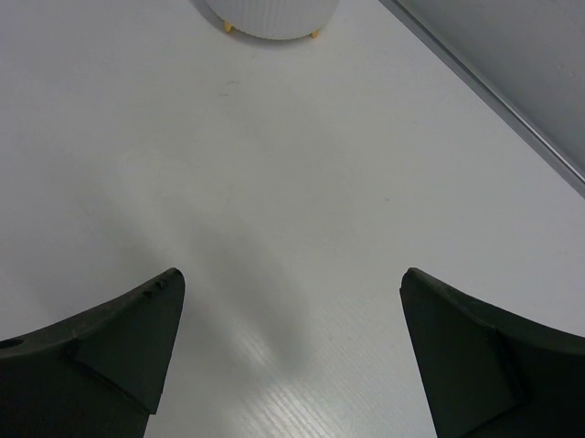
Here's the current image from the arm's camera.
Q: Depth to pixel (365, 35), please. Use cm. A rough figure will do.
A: 39 centimetres
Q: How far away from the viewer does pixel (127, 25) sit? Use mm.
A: 331 millimetres
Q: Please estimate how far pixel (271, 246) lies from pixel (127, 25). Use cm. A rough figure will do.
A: 25 centimetres
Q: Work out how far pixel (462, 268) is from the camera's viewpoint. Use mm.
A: 323 millimetres
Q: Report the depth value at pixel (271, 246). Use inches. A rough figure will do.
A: 11 inches
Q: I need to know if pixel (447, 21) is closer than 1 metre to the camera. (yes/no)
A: yes
